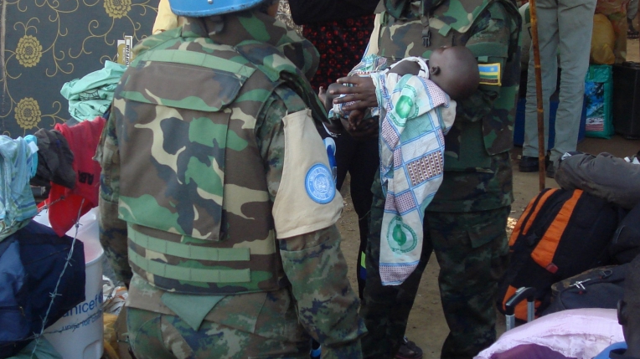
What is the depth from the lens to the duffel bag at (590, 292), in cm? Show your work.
Opposite edges: (542, 313), (628, 264)
True size parallel to the image plane ≈ 40.0 cm
Size in pixels = sqrt((628 - 542)^2 + (313 - 264)^2) = 99 px
Focal length ≈ 800 px
Distance from the camera = focal length * true size / size in pixels = 800 * 40.0 / 99 = 323.2 cm
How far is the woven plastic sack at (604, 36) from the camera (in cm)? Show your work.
Opposite edges: (604, 14), (601, 64)
True size parallel to the image plane ≈ 37.7 cm
Size in pixels = sqrt((604 - 601)^2 + (64 - 14)^2) = 50 px
Distance from the camera = focal length * true size / size in pixels = 800 * 37.7 / 50 = 603.2 cm
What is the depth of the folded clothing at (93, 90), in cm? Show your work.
Opposite edges: (66, 98), (126, 65)
True size parallel to the image plane ≈ 30.0 cm
Size in pixels = sqrt((126 - 66)^2 + (98 - 65)^2) = 68 px
Distance from the camera = focal length * true size / size in pixels = 800 * 30.0 / 68 = 352.9 cm
